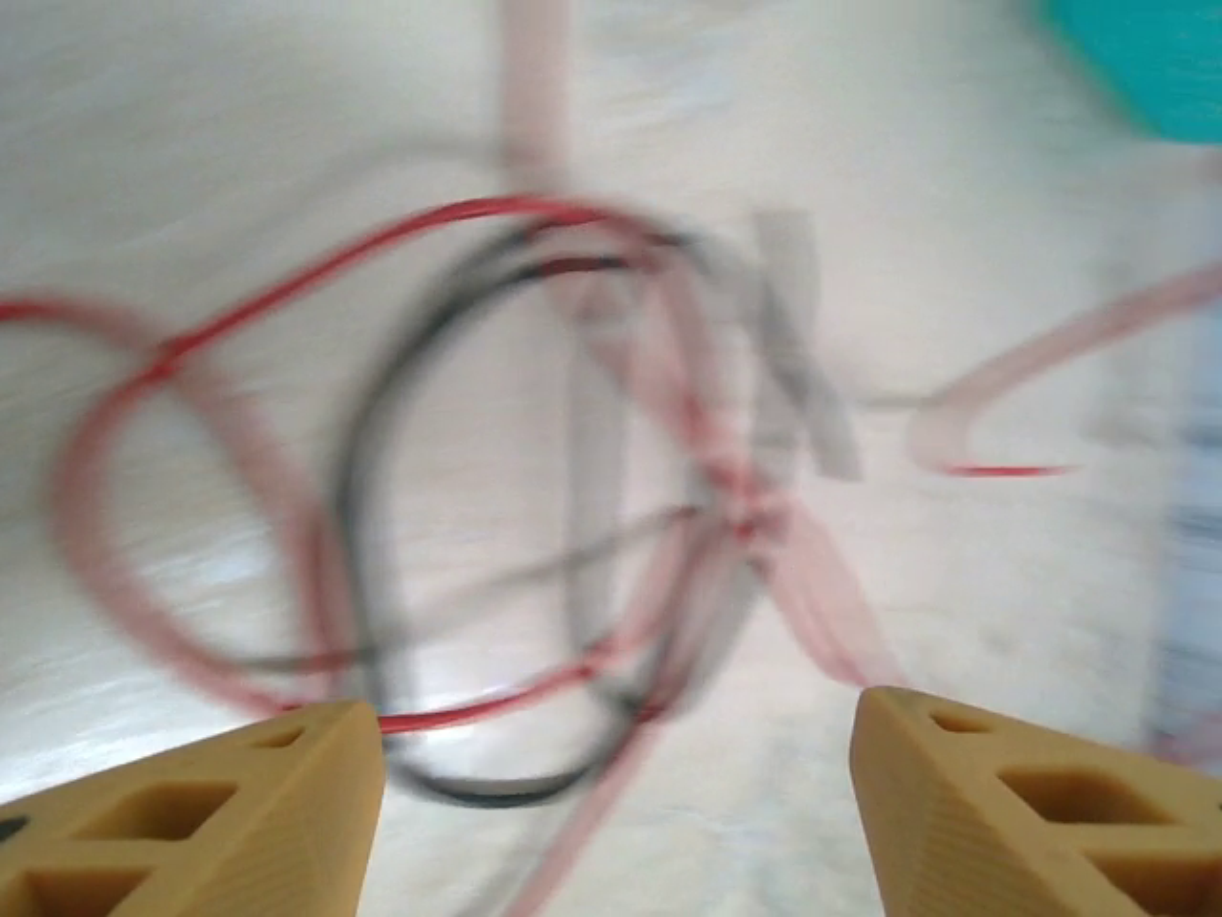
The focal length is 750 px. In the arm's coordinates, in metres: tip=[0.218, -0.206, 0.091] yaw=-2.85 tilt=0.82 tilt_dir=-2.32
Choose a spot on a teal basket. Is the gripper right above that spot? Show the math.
Teal basket: at (1156, 48)
Going straight down, the gripper lands at: (357, 603)
Gap right in the picture ≈ 0.342 m
Gap up in the picture ≈ 0.194 m
Picture right, in the arm's axes = (cos(yaw), sin(yaw)) = (cos(-2.85), sin(-2.85)) = (-0.958, -0.287)
Picture up, in the arm's axes = (-sin(yaw), cos(yaw)) = (0.287, -0.958)
Move = gap right × picture right + gap up × picture up = 0.342 × (-0.958, -0.287) + 0.194 × (0.287, -0.958) = (-0.272, -0.284) m
Goal = tip + move = (0.218, -0.206) + (-0.272, -0.284) = (-0.054, -0.490) m
Length of the move = √((-0.272)² + (-0.284)²) = 0.393 m
Lined up (within 0.02 m)? 0.393 ≥ 0.02, so no
